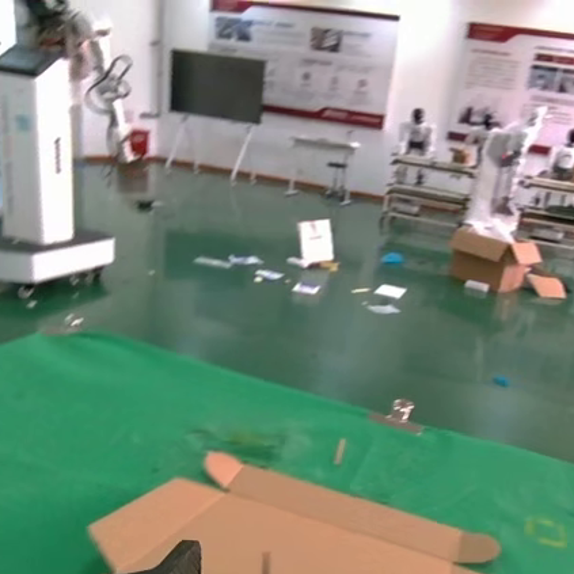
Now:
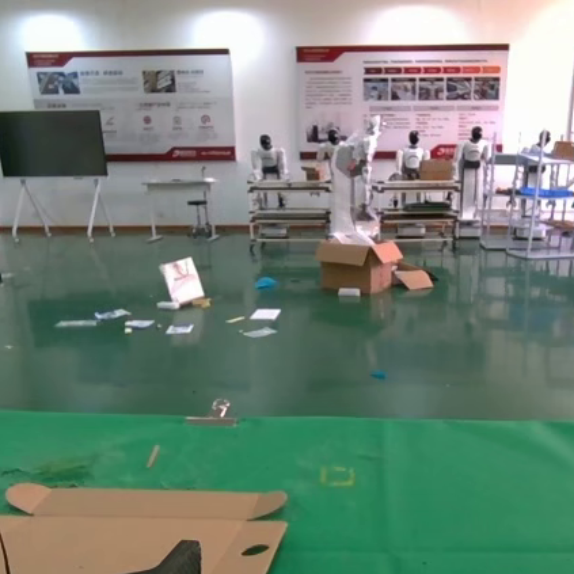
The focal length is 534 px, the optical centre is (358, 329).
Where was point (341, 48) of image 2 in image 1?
[516, 29]
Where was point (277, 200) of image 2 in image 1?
[416, 176]
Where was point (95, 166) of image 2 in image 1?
[251, 114]
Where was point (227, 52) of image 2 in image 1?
[397, 19]
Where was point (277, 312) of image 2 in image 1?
[402, 292]
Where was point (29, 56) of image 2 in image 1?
[214, 0]
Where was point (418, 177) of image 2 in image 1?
[570, 178]
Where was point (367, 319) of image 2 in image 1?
[488, 317]
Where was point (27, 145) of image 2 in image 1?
[195, 85]
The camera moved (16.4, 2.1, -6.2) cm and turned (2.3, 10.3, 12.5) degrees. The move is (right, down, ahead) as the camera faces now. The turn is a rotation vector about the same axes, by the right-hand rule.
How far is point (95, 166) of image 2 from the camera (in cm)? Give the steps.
Same point in image 1: (251, 114)
Lens distortion: small
Without the rotation = (251, 114) rotated by (-2.3, -10.3, -12.5) degrees = (104, 166)
Parallax in x = 104 − 95 = 9 px, too small to triangulate
Depth by eye ≈ 708.4 cm
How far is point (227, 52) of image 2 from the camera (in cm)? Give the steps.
Same point in image 1: (397, 19)
Lens distortion: small
Without the rotation = (397, 19) rotated by (-2.3, -10.3, -12.5) degrees = (236, 52)
Parallax in x = 236 − 227 = 9 px, too small to triangulate
Depth by eye ≈ 696.4 cm
